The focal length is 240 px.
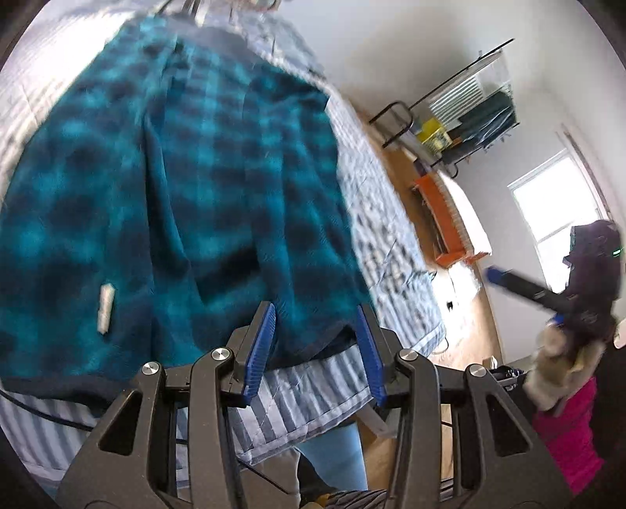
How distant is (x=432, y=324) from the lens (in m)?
0.417

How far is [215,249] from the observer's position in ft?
0.643

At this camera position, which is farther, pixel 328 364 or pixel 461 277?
pixel 461 277

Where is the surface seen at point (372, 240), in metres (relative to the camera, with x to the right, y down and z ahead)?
(0.095, -0.014, 0.380)

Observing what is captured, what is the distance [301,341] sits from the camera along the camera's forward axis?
0.211 m

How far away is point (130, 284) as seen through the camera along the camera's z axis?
0.120m

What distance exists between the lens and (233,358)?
0.250 ft

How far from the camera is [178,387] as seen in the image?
6.2 cm

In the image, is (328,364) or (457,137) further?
(457,137)

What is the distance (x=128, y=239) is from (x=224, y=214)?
0.331 feet

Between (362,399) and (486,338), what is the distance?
9.077 ft

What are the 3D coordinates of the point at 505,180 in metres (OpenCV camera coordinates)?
(2.578, -0.923, 2.374)

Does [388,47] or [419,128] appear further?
[419,128]

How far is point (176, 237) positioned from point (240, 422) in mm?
157

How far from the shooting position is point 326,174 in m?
0.335

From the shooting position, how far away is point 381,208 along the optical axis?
46.2 cm

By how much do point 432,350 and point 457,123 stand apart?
7.876 ft

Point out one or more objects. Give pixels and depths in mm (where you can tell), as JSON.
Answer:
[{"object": "rack", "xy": [461, 71]}, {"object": "orange crate", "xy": [442, 219], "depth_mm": 1602}, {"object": "teal plaid fleece garment", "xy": [187, 188], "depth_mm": 196}]
